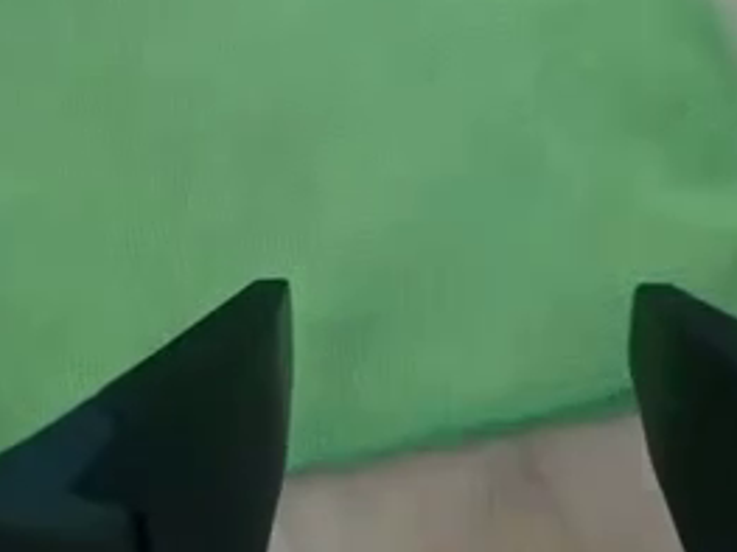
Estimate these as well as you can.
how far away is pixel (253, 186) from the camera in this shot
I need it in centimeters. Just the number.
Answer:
19.3
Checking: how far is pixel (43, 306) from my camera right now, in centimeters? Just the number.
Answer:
19.1
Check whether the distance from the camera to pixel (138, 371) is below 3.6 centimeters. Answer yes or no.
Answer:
No.
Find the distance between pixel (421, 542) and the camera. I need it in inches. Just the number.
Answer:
6.8
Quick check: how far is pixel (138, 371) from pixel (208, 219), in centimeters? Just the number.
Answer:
11.4
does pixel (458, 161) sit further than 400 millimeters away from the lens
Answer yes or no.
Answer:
No.
